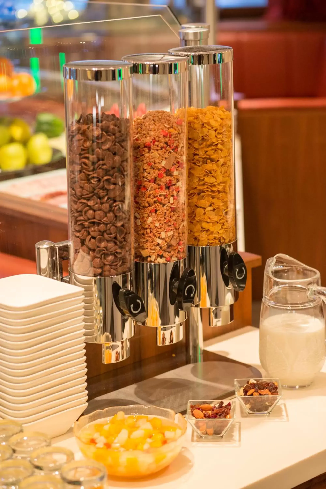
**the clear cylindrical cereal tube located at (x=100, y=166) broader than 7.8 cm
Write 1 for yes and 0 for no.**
1

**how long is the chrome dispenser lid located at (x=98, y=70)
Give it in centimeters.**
Roughly 13 cm

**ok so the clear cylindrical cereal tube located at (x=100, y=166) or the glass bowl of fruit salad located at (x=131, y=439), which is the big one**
The clear cylindrical cereal tube

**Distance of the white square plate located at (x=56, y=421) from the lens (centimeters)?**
Roughly 206 cm

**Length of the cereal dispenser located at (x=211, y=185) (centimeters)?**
Roughly 57 cm

